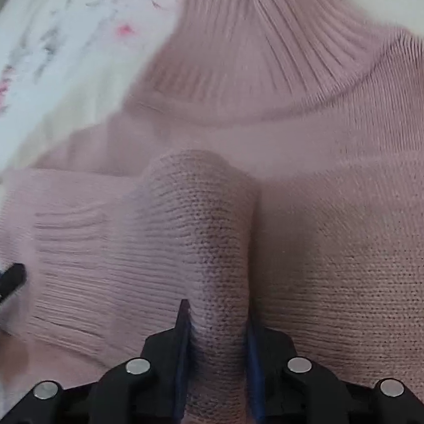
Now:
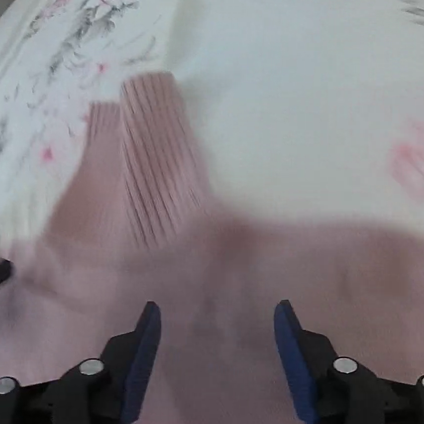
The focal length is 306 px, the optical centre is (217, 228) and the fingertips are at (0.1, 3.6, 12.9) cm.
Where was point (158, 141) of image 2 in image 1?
out of view
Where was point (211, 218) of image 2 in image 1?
[393, 49]
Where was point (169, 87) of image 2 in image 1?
out of view
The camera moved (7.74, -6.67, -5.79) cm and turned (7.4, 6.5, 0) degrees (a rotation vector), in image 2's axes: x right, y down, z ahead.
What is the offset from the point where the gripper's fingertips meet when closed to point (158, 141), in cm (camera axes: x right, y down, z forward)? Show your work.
Same point in image 1: out of view, so can't triangulate
Depth by eye: about 22.3 cm
Right of the camera: about -4.5 cm
Down from the camera: about -6.6 cm
From the fingertips = (right, down, depth) - fingertips = (-4.5, -6.6, 22.3) - (0.1, 3.6, 12.9) = (-4.6, -10.2, 9.4) cm
Between the fingers? no
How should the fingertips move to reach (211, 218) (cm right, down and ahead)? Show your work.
Same point in image 1: (393, 49)
Lens distortion: too large to triangulate
Depth by eye: about 19.1 cm
Right of the camera = (x - centre x) * depth / focal length = (211 - 217) * 19.1 / 306 = -0.4 cm
Down from the camera = (y - centre y) * depth / focal length = (218 - 228) * 19.1 / 306 = -0.6 cm
From the fingertips = (right, down, depth) - fingertips = (-0.4, -0.6, 19.1) - (0.1, 3.6, 12.9) = (-0.5, -4.2, 6.2) cm
Between the fingers? no
